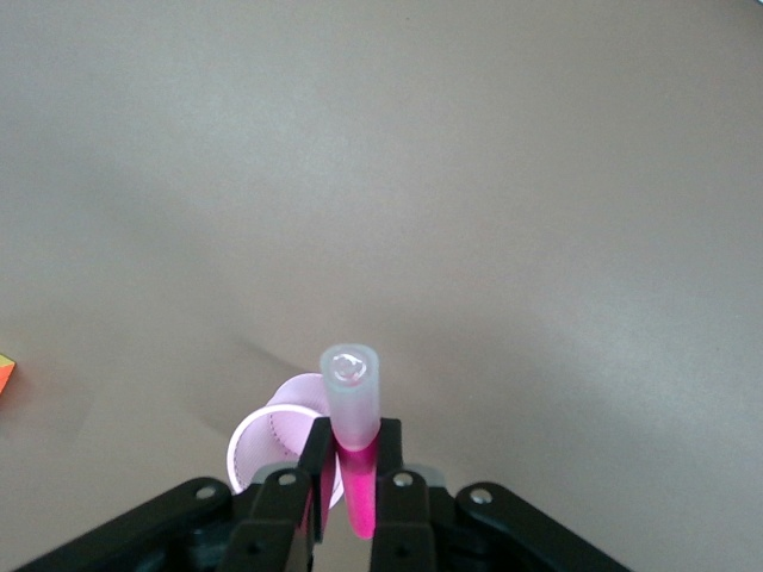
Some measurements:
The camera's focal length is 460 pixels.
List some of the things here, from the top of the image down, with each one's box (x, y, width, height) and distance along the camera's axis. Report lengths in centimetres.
- orange and yellow block: [0, 354, 15, 38]; 42.6 cm
- light purple cup: [227, 373, 116, 133]; 42.2 cm

